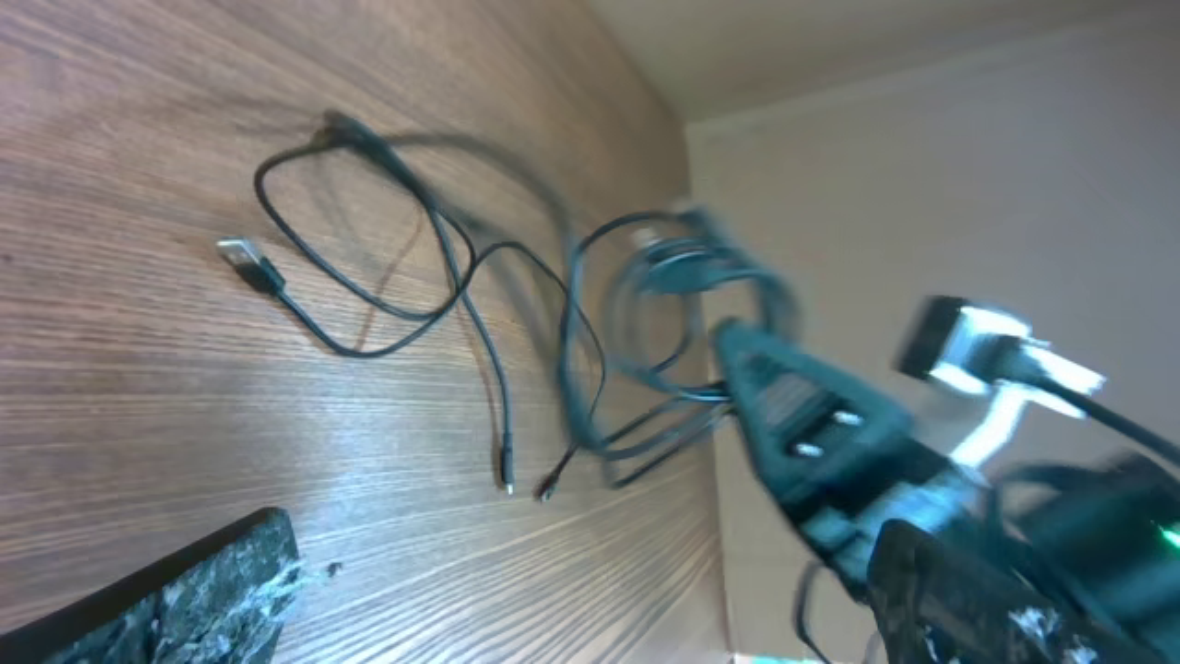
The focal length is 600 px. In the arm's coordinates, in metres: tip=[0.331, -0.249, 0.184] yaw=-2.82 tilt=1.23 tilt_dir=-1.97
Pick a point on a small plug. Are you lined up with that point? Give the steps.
Small plug: pixel (240, 251)
Going straight down, the gripper lands at: (16, 534)
Gap right in the picture ≈ 0.046 m
Gap up in the picture ≈ 0.116 m
Picture right, in the arm's axes = (cos(yaw), sin(yaw)) = (cos(-2.82), sin(-2.82)) = (-0.949, -0.316)
Picture up, in the arm's axes = (-sin(yaw), cos(yaw)) = (0.316, -0.949)
Move = gap right * picture right + gap up * picture up = 0.046 * (-0.949, -0.316) + 0.116 * (0.316, -0.949) = (-0.007, -0.125) m
Target = tip + move = (0.331, -0.249) + (-0.007, -0.125) = (0.324, -0.374) m
Length of the move = sqrt((-0.007)^2 + (-0.125)^2) = 0.125 m
Lined up (within 0.02 m)? 0.125 >= 0.02, so no
